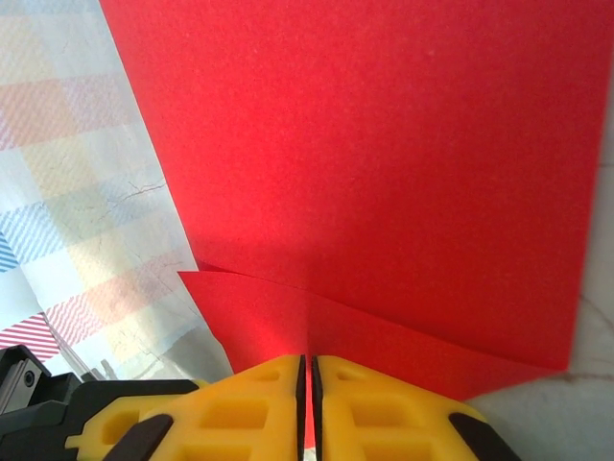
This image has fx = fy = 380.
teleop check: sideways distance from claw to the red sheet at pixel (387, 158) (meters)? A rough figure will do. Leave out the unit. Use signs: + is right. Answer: 0.01
